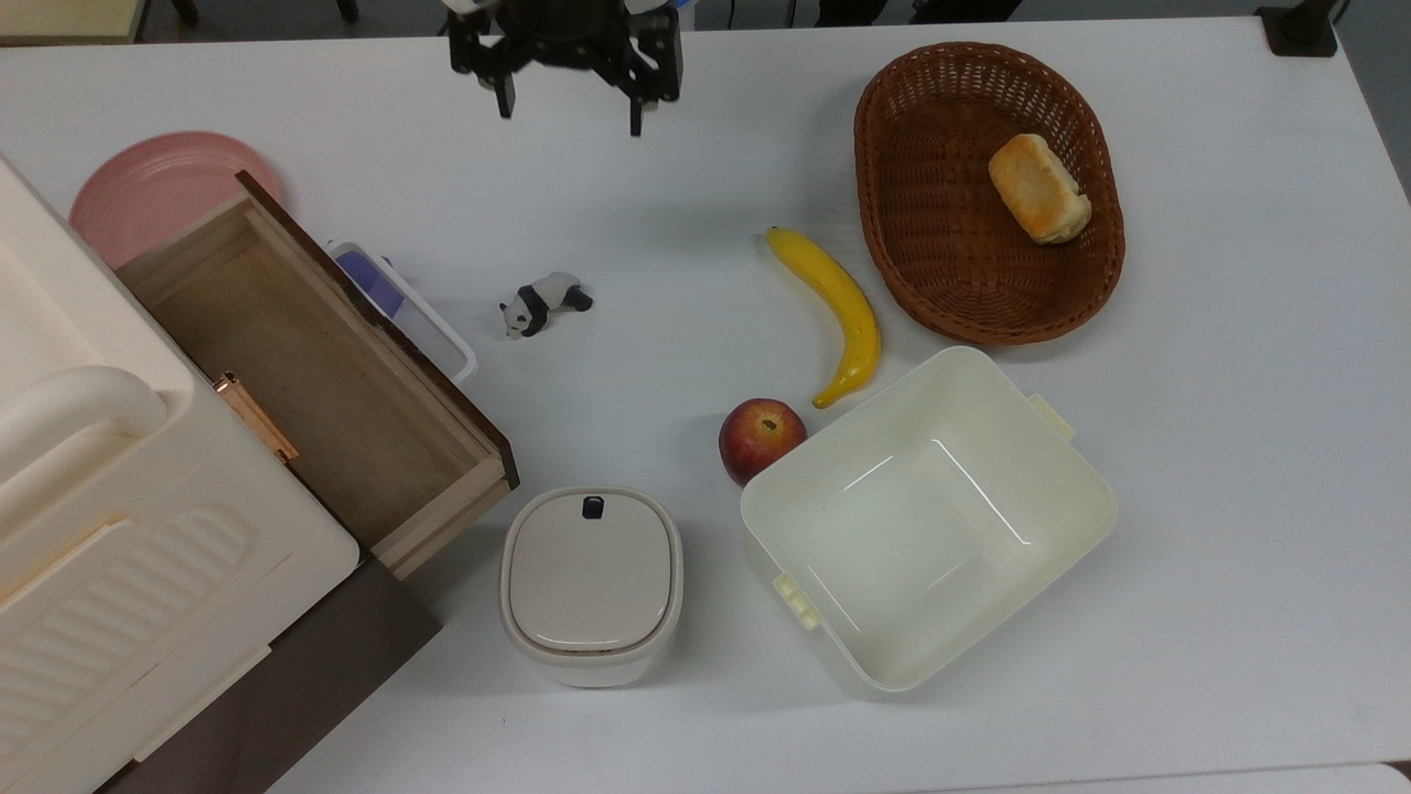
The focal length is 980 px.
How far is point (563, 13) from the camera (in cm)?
56.0
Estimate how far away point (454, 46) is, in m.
0.631
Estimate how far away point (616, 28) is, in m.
0.602
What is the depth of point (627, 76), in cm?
63.9
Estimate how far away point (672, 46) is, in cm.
62.8
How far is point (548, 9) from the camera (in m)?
0.557
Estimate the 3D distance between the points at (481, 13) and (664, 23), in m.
0.115
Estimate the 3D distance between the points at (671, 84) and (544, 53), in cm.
8.4
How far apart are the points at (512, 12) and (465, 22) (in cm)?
5.3
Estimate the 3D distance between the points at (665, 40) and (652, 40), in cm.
0.8
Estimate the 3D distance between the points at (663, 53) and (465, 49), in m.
0.129
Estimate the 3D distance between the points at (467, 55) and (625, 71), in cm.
10.3
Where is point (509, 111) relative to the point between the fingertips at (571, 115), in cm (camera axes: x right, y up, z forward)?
-4.2, 0.0, -0.8
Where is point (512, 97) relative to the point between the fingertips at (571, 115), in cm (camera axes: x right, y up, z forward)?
-4.2, 1.2, -0.3
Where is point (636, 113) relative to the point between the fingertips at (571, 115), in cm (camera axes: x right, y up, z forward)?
4.8, -0.7, -2.8
